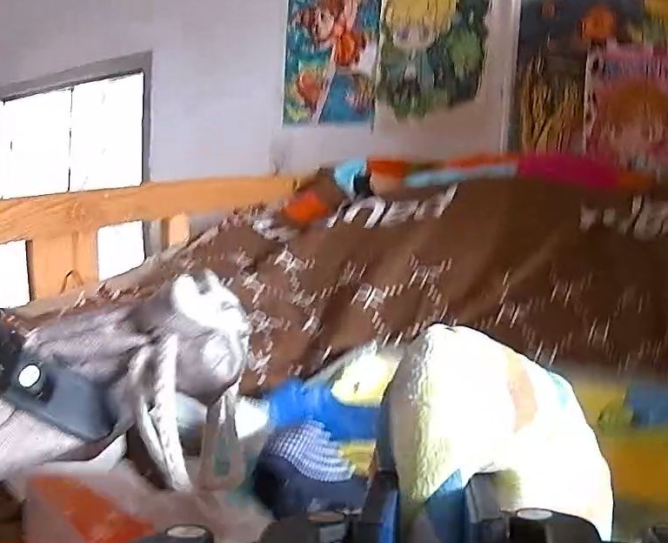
Input: What is the distance between the camera and point x=259, y=153? No need to be exact. Don't use digits.
Output: one hundred sixty-two centimetres
Input: Is point x=353, y=12 set back farther from the camera than point x=533, y=56?
Output: yes
Input: How much distance lies between point x=484, y=9 and point x=259, y=153, point to point? No need to be exact. Don't use digits.
Output: sixty-six centimetres
Input: How far is point x=598, y=121 from me, looking through this camera? No need to be exact. Don't use digits.
Output: one hundred nineteen centimetres
